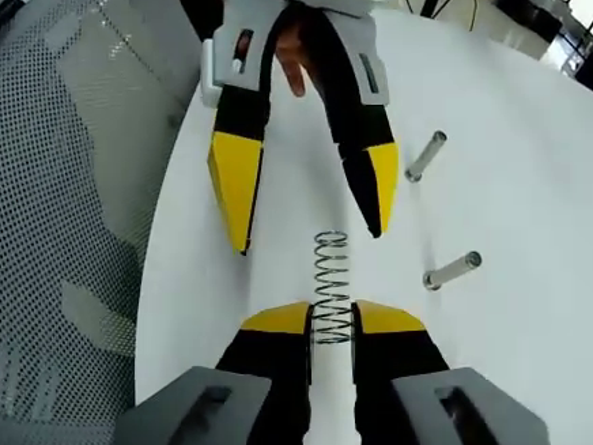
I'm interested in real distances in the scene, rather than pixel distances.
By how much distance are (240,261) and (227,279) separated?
16mm

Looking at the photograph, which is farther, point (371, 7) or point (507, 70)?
point (507, 70)

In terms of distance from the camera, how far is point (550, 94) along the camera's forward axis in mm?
378

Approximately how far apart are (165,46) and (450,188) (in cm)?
33.0

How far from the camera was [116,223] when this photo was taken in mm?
208

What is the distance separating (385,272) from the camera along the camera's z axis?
208 millimetres

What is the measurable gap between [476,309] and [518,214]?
0.419ft

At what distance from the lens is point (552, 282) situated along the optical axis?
20.9cm

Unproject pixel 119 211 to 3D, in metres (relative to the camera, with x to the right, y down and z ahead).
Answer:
(-0.150, -0.004, 0.211)

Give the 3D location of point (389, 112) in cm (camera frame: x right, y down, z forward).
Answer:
(10.0, -11.8, 28.3)

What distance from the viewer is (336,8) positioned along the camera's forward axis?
0.122 metres

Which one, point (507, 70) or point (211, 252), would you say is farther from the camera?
point (507, 70)

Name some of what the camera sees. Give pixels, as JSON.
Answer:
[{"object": "spring", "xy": [331, 285]}]

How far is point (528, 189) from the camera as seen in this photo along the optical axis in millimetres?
257

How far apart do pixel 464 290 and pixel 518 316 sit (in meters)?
0.070

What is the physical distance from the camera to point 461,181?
0.252 meters

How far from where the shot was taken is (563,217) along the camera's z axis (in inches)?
9.69

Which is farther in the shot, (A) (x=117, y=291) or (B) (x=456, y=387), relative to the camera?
(A) (x=117, y=291)
